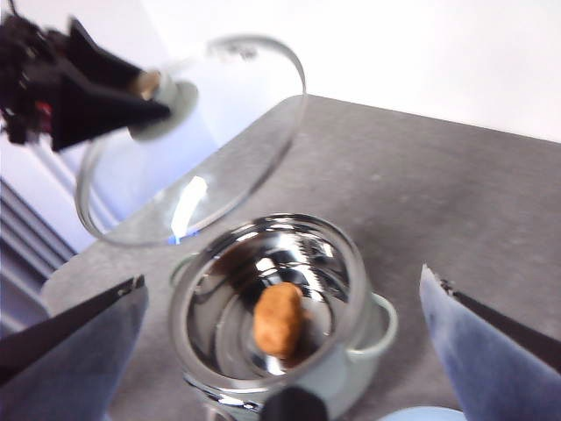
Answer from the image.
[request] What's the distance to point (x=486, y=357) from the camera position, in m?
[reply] Maybe 0.098 metres.
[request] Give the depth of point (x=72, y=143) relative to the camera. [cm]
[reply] Approximately 30.1 centimetres.
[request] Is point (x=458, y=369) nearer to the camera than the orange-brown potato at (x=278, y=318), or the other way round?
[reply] Point (x=458, y=369) sits closer.
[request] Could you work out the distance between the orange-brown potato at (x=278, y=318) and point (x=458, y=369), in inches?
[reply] Around 14.3 inches.
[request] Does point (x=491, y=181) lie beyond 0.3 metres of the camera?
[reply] yes
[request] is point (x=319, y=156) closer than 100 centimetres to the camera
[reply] yes
